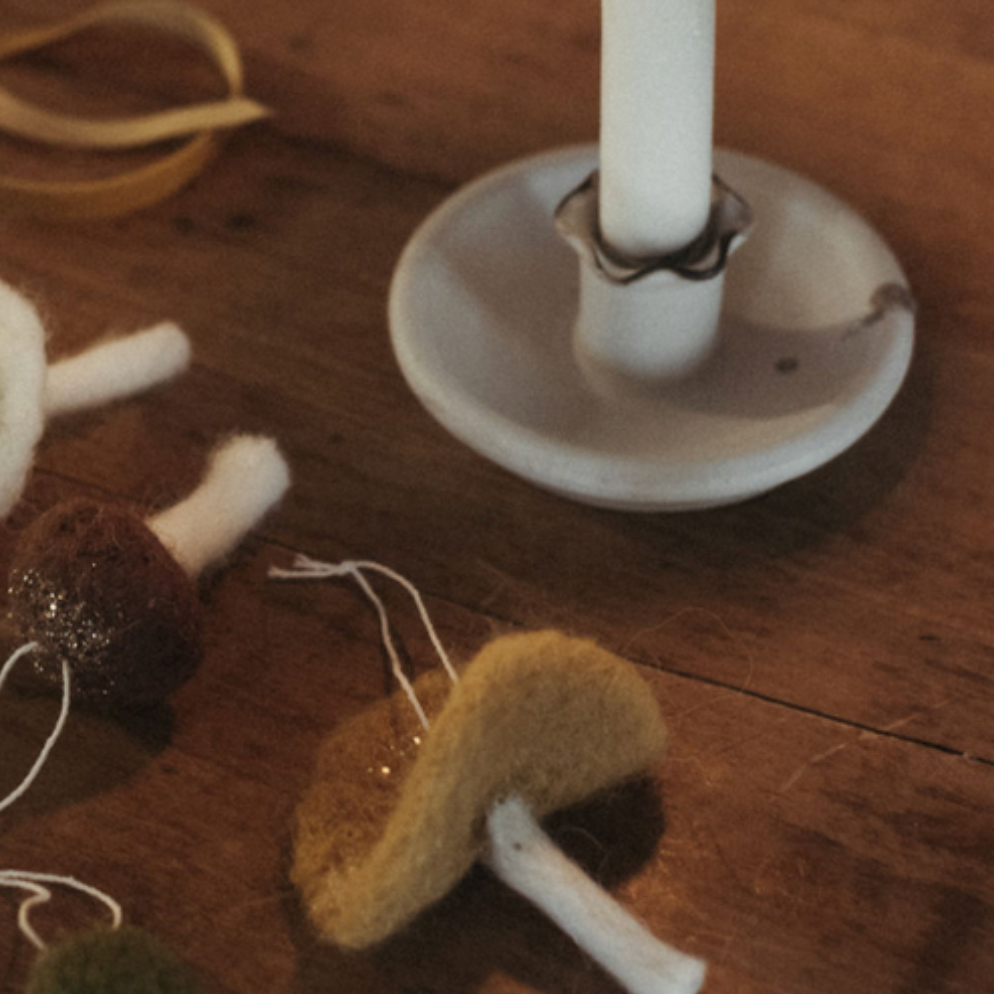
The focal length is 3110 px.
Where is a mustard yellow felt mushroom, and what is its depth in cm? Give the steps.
Pixel: (485, 799)
Edges: (296, 813), (658, 755)
Size in the image = √((658 − 296)² + (813 − 755)²) = 367 px
True size ≈ 6.6 cm
Distance = focal length × true size ÷ size in the image = 3110 × 6.6 ÷ 367 = 55.9 cm
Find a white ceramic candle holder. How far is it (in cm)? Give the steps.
Pixel: (650, 335)
Edges: (391, 320), (908, 347)
Size in the image = √((908 − 391)² + (347 − 320)²) = 518 px
True size ≈ 10.6 cm
Distance = focal length × true size ÷ size in the image = 3110 × 10.6 ÷ 518 = 63.6 cm
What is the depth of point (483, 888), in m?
0.573
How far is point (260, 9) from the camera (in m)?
0.767
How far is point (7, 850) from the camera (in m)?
0.585
